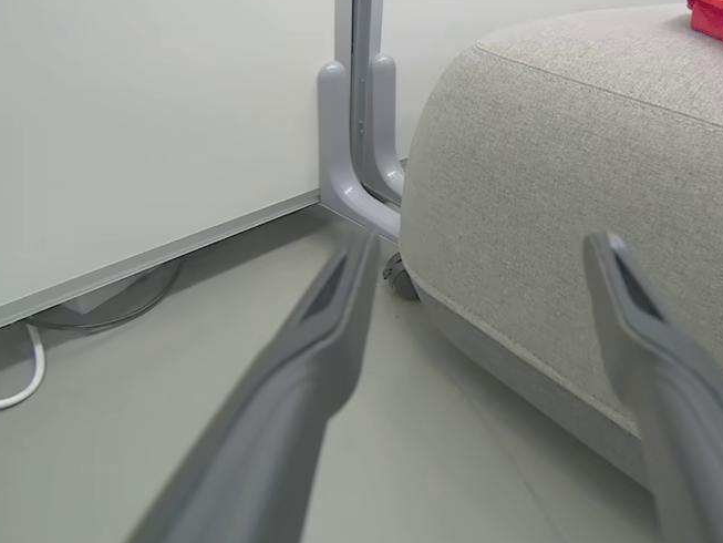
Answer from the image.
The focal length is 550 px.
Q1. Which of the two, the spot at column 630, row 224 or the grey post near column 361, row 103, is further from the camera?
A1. The grey post near column 361, row 103.

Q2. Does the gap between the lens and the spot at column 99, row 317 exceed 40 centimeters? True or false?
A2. True.

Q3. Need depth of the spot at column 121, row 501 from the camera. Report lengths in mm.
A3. 485 millimeters.

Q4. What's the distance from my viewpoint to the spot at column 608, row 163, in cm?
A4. 30.7 centimeters.

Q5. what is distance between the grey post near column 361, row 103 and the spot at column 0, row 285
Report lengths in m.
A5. 0.408 meters.

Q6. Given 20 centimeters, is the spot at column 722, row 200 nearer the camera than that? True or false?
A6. False.

